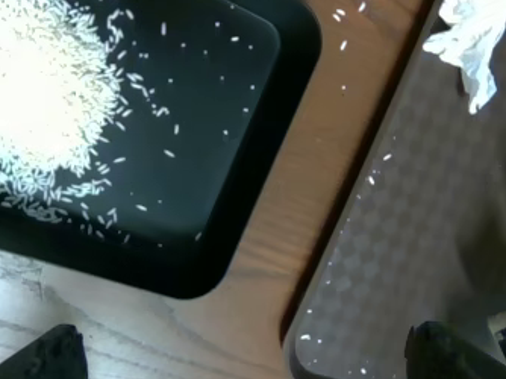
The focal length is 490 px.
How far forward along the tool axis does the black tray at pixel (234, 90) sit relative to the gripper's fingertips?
Roughly 0.233 meters.
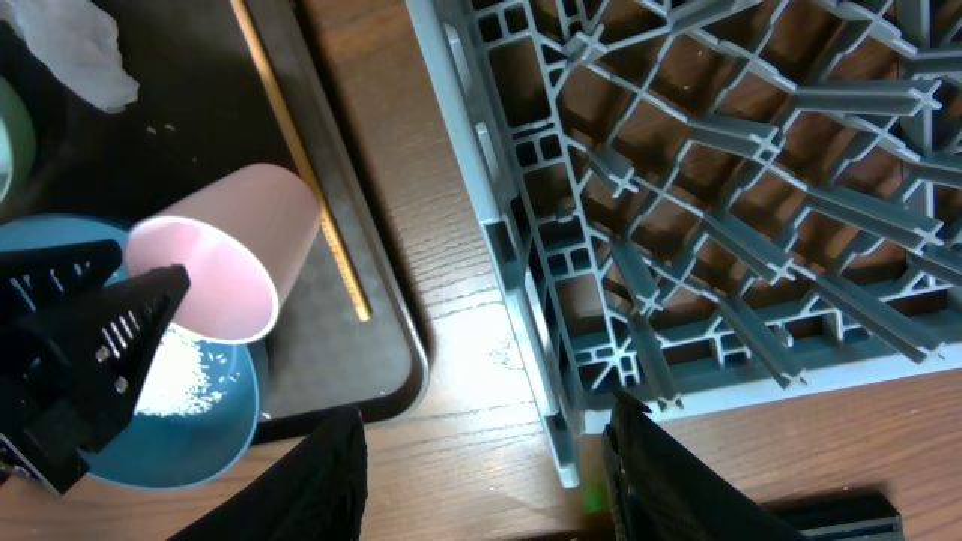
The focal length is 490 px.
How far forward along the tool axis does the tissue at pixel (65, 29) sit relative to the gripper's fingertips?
Roughly 0.233 meters.
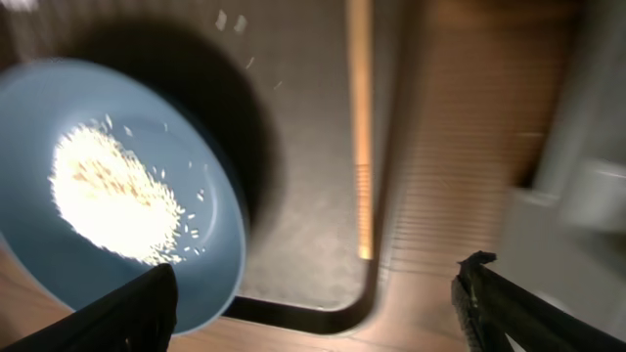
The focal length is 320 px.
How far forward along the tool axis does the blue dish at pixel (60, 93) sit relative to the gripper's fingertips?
Roughly 0.137 meters.
